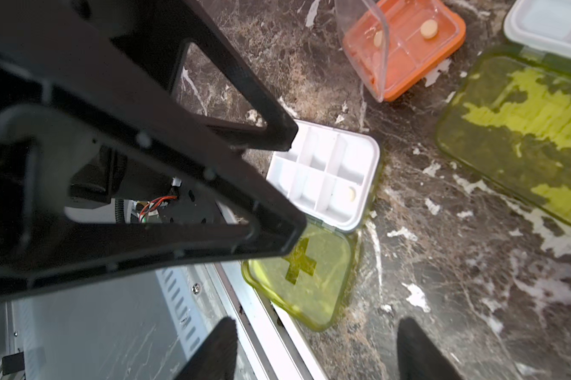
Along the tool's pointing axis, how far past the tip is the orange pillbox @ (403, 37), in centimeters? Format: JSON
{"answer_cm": 16.4}
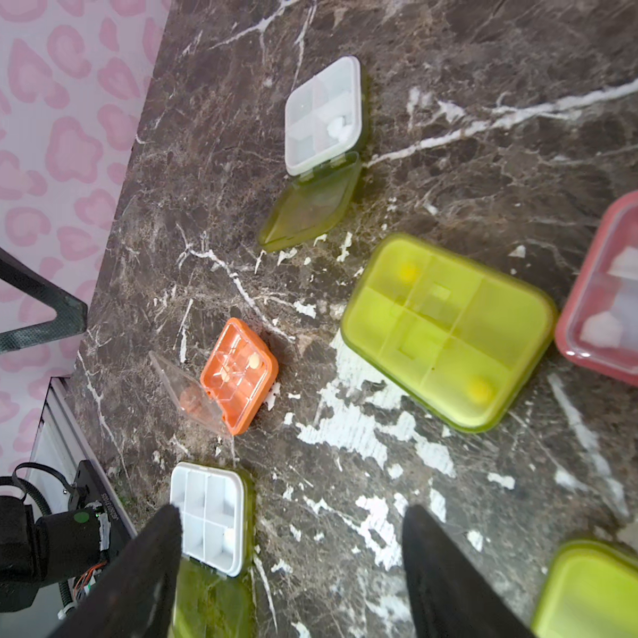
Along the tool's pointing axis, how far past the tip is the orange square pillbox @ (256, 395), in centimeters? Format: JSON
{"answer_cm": 15.2}
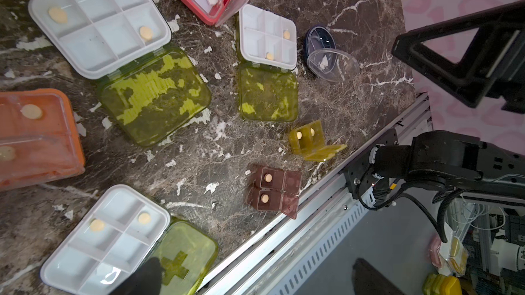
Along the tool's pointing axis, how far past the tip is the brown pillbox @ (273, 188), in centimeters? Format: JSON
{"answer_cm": 16.2}
